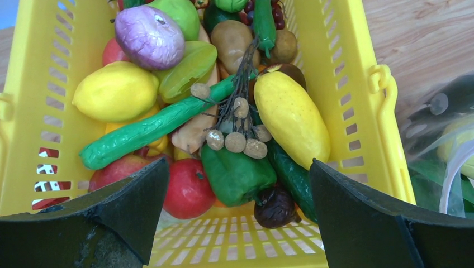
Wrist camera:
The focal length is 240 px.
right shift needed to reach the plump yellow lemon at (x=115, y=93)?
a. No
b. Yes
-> a.
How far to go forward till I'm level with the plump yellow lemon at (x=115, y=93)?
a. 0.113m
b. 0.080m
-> a.
